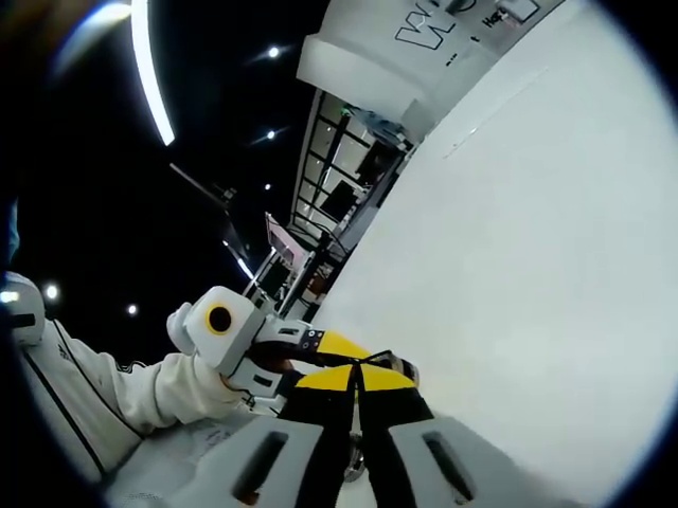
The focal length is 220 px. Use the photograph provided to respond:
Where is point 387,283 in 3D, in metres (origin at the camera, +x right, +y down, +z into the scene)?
(0.048, 0.031, 0.294)

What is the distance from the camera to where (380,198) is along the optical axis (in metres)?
2.244

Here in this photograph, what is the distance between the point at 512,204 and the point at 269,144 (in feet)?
13.189

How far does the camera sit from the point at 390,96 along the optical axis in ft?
6.329

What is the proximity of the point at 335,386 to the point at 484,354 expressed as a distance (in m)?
0.075

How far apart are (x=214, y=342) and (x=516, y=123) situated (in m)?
0.392

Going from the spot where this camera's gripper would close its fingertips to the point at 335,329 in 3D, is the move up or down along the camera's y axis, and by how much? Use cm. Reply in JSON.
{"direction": "down", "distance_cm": 6.0}

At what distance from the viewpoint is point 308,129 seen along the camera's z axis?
3.560m

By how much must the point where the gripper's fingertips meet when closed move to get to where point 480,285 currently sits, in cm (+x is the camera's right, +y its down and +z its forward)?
(7.9, -4.5, 0.1)

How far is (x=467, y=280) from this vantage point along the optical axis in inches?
5.60

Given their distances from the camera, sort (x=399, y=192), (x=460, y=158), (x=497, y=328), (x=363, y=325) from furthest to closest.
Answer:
(x=399, y=192)
(x=460, y=158)
(x=363, y=325)
(x=497, y=328)

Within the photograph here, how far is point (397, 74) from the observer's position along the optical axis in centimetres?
170.0

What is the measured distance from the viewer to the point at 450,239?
7.91 inches

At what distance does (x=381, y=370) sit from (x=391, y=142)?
2589 millimetres

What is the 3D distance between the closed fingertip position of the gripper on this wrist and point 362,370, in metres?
0.029

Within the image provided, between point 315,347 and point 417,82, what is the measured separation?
8.316 ft

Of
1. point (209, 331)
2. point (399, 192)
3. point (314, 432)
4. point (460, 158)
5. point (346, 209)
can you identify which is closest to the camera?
point (314, 432)

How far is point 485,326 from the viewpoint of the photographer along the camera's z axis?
10.3 centimetres

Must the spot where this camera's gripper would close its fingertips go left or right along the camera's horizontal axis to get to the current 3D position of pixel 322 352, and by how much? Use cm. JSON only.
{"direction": "left", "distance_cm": 2.5}

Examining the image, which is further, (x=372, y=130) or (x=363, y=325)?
(x=372, y=130)

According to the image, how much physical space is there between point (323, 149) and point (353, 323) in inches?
173.56

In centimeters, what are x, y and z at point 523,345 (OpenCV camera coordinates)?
(7.7, 3.8, 7.2)

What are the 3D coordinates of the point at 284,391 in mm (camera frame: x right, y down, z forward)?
(-51, 101, 146)

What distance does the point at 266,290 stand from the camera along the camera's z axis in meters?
3.630

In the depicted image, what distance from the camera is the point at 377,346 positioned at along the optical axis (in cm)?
20.5

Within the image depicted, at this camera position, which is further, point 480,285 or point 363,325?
point 363,325
